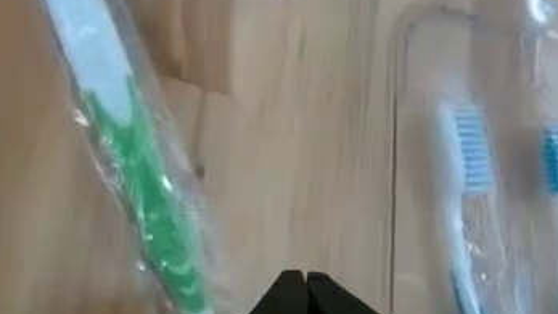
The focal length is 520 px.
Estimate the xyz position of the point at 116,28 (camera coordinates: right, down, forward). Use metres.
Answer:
(-0.043, -0.033, 0.138)

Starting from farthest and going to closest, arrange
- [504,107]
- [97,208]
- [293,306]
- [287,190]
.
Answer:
1. [504,107]
2. [287,190]
3. [97,208]
4. [293,306]

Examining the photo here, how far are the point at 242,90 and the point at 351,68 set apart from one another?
0.135 ft

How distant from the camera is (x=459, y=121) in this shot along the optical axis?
0.189 meters

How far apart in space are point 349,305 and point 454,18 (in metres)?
0.147

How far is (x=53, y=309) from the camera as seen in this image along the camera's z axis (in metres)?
0.116

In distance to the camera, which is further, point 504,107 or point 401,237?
point 504,107

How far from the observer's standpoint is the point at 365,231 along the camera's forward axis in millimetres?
163

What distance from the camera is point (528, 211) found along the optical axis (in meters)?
0.199

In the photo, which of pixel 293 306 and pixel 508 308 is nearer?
pixel 293 306

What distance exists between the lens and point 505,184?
0.645 ft

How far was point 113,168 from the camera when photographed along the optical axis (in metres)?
0.130

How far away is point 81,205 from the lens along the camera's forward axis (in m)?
0.124

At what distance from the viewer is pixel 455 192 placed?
0.595 feet

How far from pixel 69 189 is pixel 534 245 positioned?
165 millimetres

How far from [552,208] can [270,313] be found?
0.541ft

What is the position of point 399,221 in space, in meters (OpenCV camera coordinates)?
(0.039, 0.021, 0.169)

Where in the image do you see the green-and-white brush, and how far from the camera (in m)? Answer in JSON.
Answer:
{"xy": [132, 153], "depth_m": 0.132}
